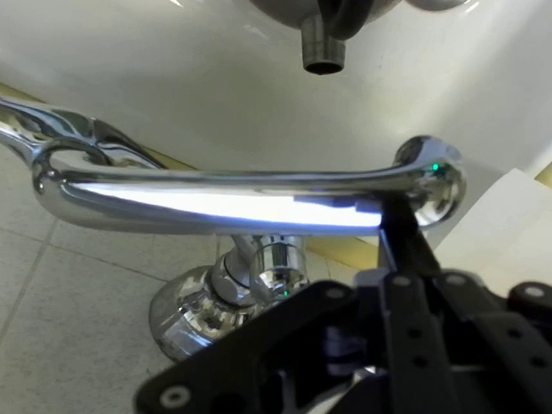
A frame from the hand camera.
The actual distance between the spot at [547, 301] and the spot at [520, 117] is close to 389 millimetres.
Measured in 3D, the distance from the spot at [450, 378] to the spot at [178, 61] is 468 millimetres.
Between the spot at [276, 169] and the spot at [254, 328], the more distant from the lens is the spot at [276, 169].
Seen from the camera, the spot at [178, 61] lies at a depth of 495 millimetres.
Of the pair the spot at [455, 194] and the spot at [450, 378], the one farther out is the spot at [455, 194].
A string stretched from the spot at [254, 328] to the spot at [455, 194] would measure 88 millimetres.
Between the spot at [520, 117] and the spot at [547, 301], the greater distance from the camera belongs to the spot at [520, 117].
